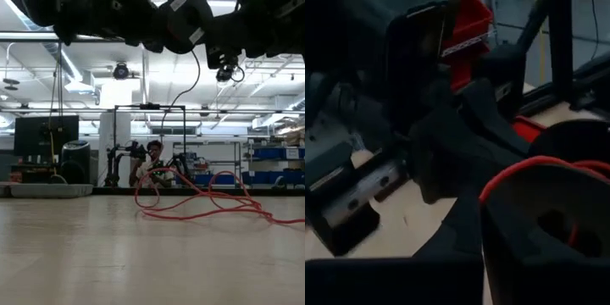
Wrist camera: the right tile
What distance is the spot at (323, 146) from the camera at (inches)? Maybe 101.6 in.
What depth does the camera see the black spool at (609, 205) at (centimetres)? It's about 9.3 cm away.
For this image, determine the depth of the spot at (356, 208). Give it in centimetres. About 14.3 cm.
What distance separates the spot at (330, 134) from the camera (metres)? That's 2.755 m.
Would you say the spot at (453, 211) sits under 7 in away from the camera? Yep
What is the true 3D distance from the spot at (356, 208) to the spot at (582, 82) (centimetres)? It's about 61.5 cm.
